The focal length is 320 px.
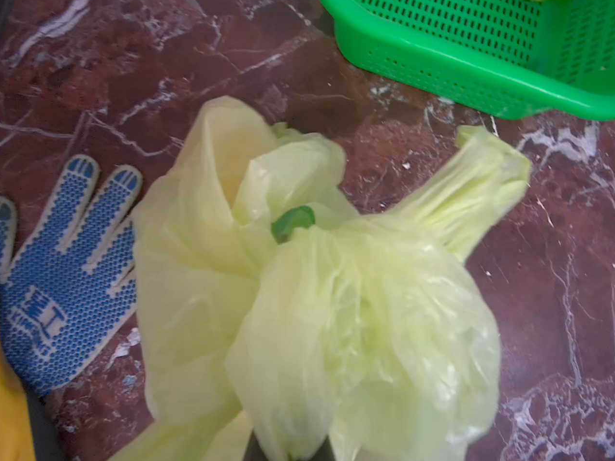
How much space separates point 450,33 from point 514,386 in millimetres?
304

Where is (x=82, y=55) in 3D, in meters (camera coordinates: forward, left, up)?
(0.281, 0.208, 0.152)

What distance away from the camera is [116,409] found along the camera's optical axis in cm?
26.3

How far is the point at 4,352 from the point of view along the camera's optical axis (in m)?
0.244

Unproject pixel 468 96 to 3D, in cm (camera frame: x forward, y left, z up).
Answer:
(27.7, -13.5, 10.7)

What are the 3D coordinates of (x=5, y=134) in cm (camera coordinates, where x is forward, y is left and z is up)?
(26.9, 26.8, 8.0)

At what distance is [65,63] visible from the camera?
0.279 m

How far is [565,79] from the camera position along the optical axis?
28.9cm

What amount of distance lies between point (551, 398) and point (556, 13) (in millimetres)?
331

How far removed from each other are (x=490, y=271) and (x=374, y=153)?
0.141 metres

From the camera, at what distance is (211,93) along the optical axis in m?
0.289

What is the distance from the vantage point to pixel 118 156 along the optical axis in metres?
0.277

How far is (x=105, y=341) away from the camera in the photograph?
0.262 meters

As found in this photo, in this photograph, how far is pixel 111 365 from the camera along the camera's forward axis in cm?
26.5

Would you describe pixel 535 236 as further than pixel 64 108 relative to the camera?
Yes

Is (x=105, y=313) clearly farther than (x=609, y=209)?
No

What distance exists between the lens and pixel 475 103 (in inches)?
11.24

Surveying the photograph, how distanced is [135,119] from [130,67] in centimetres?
4.8

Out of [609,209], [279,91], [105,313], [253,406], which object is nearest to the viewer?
[253,406]

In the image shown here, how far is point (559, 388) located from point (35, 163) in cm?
49.0

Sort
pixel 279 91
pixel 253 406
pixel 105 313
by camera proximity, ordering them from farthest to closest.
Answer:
pixel 279 91 → pixel 105 313 → pixel 253 406

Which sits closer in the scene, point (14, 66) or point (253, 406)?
point (253, 406)

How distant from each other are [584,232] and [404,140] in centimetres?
18.1
